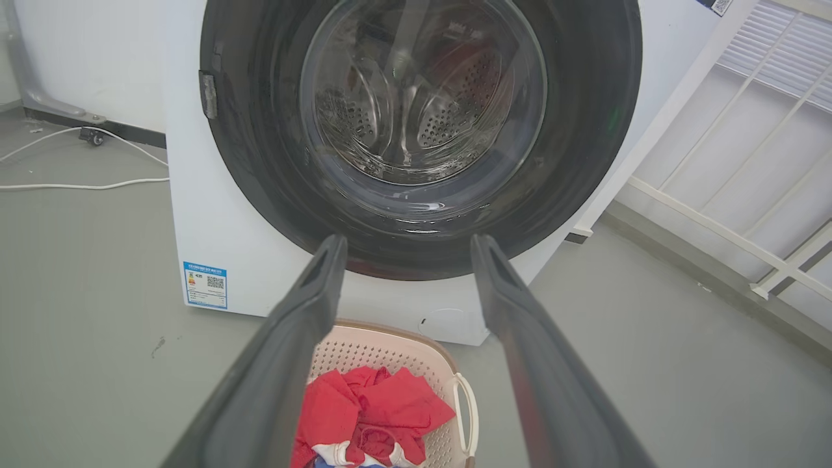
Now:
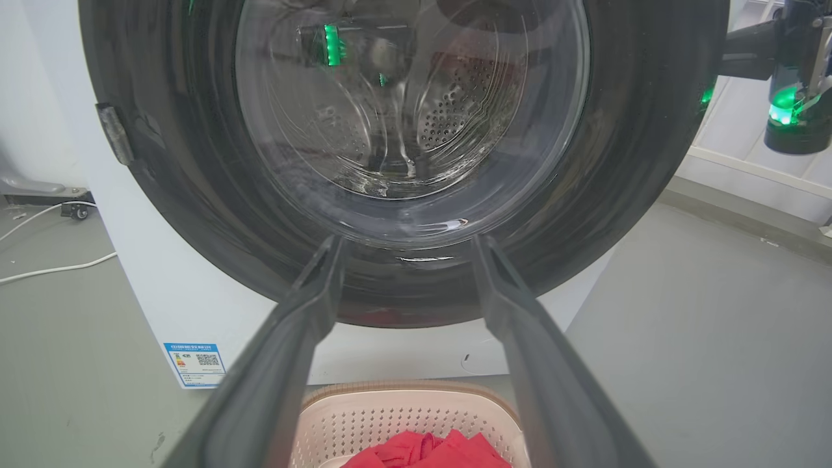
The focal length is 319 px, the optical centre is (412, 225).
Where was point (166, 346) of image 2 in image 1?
[185, 264]
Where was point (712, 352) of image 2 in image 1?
[625, 362]
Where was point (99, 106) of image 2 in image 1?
[201, 72]
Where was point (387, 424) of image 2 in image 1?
[352, 357]
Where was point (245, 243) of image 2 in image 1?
[278, 192]
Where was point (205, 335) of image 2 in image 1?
[220, 262]
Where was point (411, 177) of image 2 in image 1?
[406, 165]
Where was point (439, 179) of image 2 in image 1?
[428, 172]
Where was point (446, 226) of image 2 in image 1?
[427, 206]
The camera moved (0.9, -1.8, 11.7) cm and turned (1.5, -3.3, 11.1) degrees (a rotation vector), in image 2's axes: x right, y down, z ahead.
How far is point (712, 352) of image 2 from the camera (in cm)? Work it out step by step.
Match in image 1: (625, 362)
Lens distortion: too large to triangulate
Depth by eye ≈ 72.1 cm
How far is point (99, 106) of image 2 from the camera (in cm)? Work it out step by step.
Match in image 1: (201, 72)
Lens distortion: too large to triangulate
Depth by eye ≈ 22.9 cm
